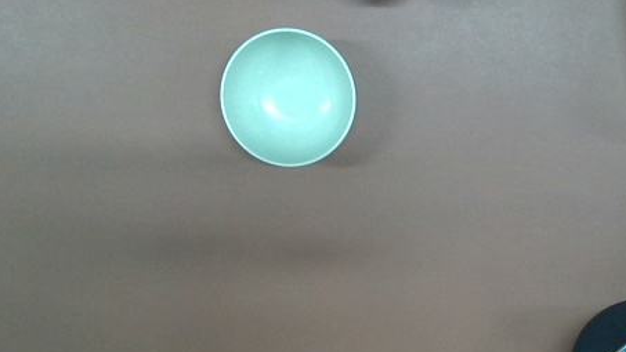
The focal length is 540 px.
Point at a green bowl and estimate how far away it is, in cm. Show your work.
Location: (285, 86)
Edge pixels: (288, 29), (288, 166)
Size in the image = 166 − 29 = 137 px
Real size ≈ 13.6 cm
Depth = focal length × real size / size in the image = 540 × 13.6 / 137 = 53.6 cm
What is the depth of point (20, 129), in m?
0.606
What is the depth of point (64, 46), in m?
0.580
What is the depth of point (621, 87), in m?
0.569
